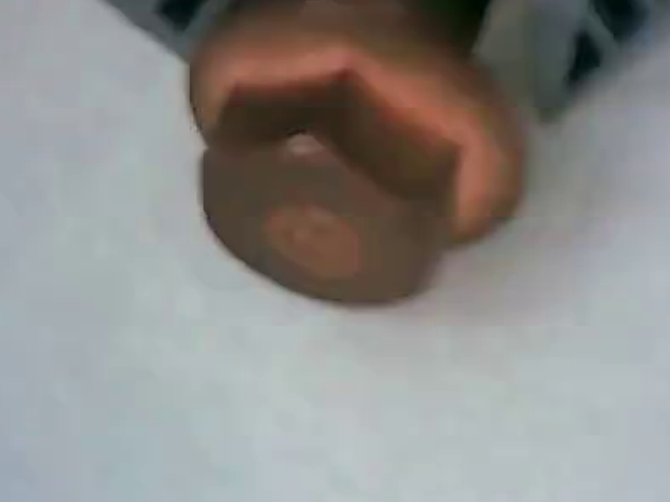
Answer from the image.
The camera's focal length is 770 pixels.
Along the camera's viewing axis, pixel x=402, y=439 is 16.1 centimetres out.
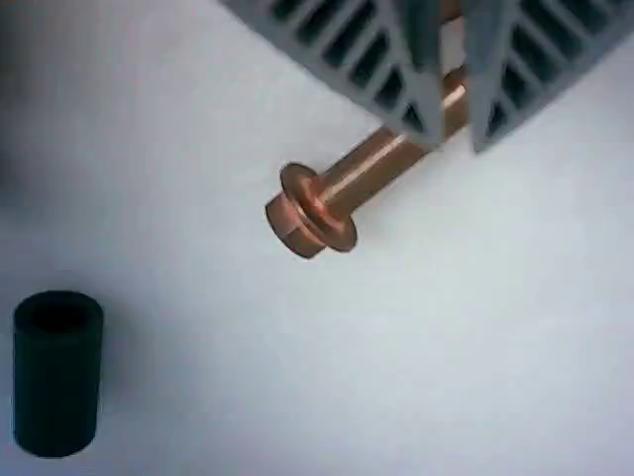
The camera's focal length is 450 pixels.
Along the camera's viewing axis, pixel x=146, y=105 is 24.1 centimetres out.
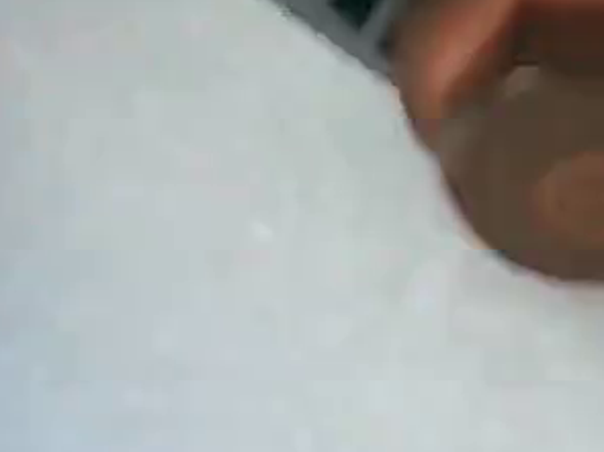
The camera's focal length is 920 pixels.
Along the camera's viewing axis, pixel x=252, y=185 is 12.7 centimetres out.
